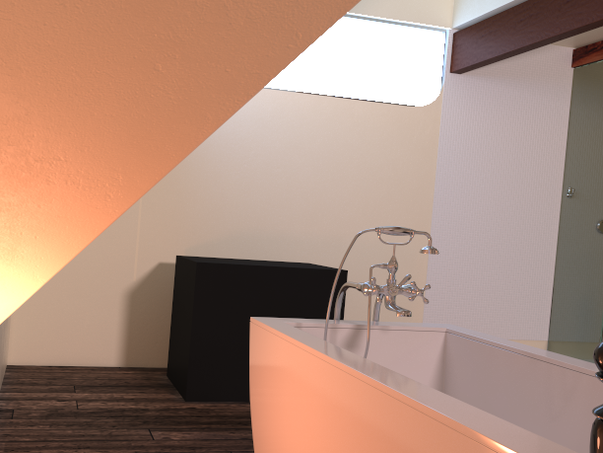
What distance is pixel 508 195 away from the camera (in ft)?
21.4

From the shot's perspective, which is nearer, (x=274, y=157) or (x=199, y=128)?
(x=199, y=128)

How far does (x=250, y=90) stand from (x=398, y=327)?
64.3 inches

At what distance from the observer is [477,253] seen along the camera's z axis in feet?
21.2

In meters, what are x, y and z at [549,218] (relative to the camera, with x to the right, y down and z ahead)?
(1.90, -0.06, 6.62)

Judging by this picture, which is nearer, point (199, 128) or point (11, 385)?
point (199, 128)

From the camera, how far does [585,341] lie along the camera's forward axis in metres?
6.17

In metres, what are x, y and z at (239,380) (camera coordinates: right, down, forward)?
(-0.34, 0.86, 4.85)

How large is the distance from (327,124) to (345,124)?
0.13 metres

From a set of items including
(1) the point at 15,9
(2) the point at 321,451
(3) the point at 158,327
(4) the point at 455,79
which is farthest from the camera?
(4) the point at 455,79

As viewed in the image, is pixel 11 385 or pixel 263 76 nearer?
pixel 263 76

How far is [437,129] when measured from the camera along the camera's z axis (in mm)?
6357

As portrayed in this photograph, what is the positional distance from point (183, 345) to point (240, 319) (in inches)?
15.6

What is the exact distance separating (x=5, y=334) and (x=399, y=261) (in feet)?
9.00

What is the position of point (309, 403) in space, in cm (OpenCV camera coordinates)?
(2, 49, 240)

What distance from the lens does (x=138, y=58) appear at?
162 centimetres

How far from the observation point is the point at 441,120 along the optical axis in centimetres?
636

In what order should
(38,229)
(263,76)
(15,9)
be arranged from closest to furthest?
(15,9) → (263,76) → (38,229)

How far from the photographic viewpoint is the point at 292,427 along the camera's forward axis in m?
2.56

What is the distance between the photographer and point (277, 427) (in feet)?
8.94

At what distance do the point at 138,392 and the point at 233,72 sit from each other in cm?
360

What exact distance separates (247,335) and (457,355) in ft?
6.42

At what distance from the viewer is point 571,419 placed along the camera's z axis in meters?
2.38
